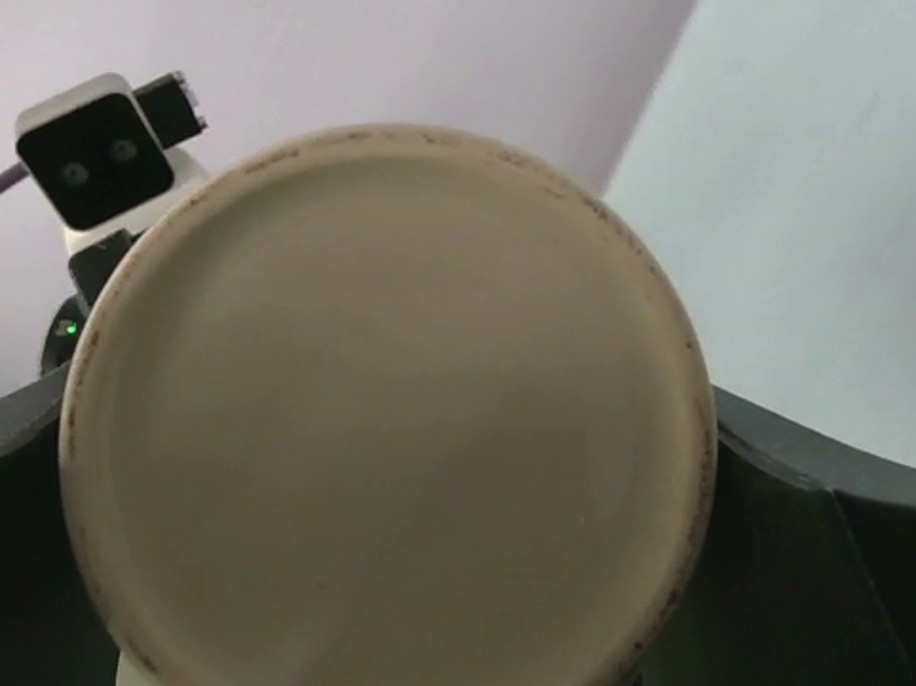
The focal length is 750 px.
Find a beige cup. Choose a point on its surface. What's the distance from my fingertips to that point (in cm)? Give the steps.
Where the fingertips would meet: at (382, 334), depth ≈ 14.9 cm
Beige cup: at (390, 439), depth ≈ 8.6 cm
Forward = object depth − fingertip depth = 8.6 − 14.9 = -6.3 cm
Right of the fingertips ≈ 0.1 cm
Down from the fingertips ≈ 0.5 cm
Straight-line distance = √(forward² + right² + down²) = √((-6.3)² + 0.1² + 0.5²) = 6.3 cm
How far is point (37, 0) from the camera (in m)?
0.642
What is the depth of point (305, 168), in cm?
8.8
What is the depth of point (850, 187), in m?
0.417
